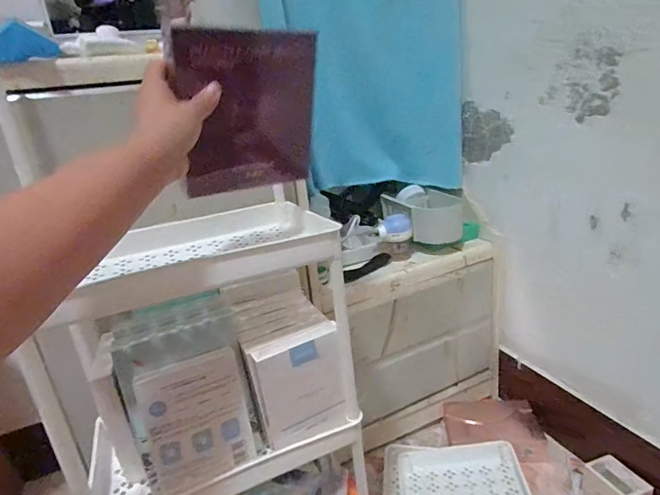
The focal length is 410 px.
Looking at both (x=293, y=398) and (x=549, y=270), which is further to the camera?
(x=549, y=270)

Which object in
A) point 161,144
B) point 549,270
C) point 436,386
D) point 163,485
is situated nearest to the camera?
point 161,144

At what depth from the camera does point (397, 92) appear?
86.9 cm

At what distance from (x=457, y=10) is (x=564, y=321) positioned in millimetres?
620

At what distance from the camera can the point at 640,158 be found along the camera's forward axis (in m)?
0.565

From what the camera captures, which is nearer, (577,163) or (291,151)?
(291,151)

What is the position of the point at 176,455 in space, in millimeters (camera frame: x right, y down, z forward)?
(-166, 225, 444)

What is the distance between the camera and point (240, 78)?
15.48 inches

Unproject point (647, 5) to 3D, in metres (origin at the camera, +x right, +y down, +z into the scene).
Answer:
(0.389, -0.296, 0.502)

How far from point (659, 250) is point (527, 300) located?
0.261 m

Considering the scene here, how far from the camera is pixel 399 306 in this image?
759 millimetres

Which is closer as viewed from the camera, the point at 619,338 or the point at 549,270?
the point at 619,338

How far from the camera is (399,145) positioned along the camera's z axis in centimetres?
89.9

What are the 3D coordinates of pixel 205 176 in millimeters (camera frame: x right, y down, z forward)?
(-126, -72, 416)

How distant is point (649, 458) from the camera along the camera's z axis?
669 millimetres

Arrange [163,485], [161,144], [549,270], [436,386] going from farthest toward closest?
[436,386]
[549,270]
[163,485]
[161,144]

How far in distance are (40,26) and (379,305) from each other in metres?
0.634

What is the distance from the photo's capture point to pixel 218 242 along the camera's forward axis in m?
0.559

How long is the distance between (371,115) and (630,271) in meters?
0.557

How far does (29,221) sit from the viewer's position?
0.249m

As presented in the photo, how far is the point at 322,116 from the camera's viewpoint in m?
0.885

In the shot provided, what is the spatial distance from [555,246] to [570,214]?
0.069 m

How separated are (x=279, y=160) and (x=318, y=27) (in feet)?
1.591
